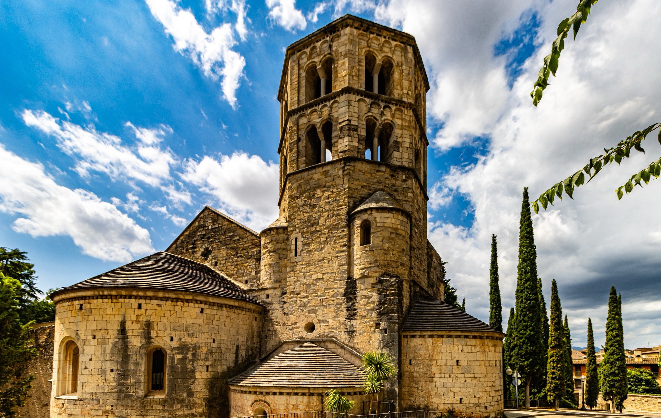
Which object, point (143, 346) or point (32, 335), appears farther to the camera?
point (32, 335)

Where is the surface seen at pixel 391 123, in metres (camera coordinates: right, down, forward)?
(3.02, -4.24, 20.77)

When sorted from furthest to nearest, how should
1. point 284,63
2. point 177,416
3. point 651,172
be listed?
point 284,63, point 177,416, point 651,172

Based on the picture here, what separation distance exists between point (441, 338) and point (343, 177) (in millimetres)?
8068

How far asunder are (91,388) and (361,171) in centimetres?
1382

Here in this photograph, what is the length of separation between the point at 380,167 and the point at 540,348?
17795 millimetres

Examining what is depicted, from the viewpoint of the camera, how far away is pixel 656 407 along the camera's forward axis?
36.7 metres

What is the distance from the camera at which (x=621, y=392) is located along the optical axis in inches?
1257

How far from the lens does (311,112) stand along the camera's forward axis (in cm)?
2127

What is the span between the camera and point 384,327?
1667 cm

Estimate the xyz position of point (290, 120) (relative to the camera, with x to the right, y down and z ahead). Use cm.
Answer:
(-207, -462, 2186)

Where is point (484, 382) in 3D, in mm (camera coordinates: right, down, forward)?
(6146, 6904, 16625)

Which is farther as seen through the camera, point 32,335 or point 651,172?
point 32,335

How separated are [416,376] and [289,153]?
1196cm

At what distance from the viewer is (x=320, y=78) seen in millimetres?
22344

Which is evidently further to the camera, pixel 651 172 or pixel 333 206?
pixel 333 206

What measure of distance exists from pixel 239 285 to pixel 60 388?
27.2 feet

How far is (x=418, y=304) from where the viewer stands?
18.6 m

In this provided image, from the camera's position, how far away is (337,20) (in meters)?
21.0

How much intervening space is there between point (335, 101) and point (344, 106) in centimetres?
74

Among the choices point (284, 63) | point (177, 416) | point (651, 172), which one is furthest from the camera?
point (284, 63)

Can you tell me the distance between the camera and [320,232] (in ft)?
63.2

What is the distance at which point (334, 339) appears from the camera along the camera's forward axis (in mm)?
17484
